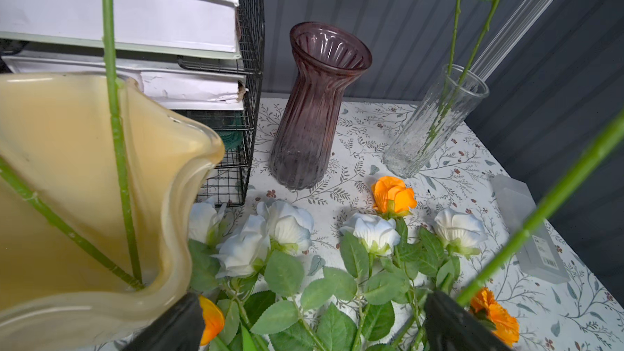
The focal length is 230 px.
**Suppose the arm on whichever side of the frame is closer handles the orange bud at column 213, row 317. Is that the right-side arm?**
No.

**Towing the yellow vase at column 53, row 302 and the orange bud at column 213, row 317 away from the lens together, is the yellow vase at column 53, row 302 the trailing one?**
Yes.

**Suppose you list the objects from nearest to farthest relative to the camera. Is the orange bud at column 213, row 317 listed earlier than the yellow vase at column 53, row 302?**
No.

